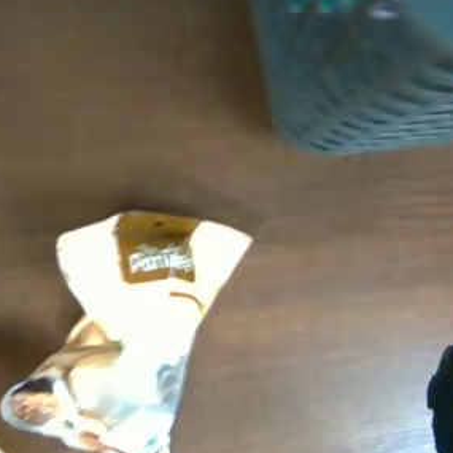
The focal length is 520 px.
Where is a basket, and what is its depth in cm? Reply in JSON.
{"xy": [398, 72], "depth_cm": 24.7}
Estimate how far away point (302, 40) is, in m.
0.33
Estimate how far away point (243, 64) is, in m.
0.48
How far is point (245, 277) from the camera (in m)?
0.44
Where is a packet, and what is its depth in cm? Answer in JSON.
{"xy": [147, 263], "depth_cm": 38.2}
